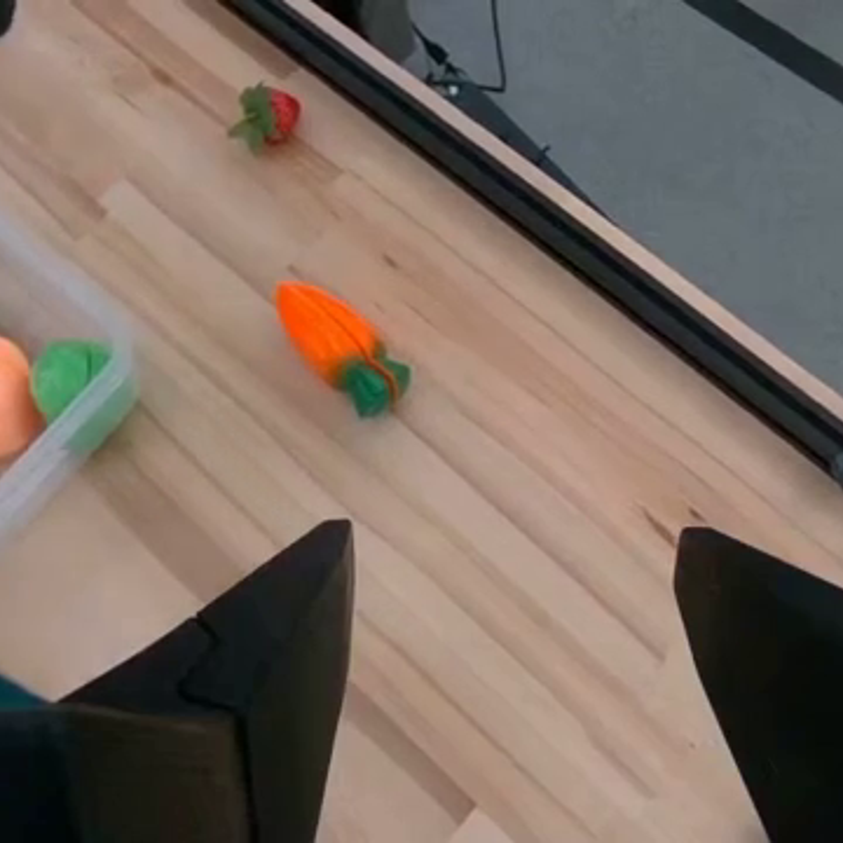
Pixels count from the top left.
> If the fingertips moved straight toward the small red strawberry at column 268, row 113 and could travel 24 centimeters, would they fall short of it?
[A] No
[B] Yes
B
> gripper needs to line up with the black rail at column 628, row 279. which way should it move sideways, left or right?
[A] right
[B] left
A
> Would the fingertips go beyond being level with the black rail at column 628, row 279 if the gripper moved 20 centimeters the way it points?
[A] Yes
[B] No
B
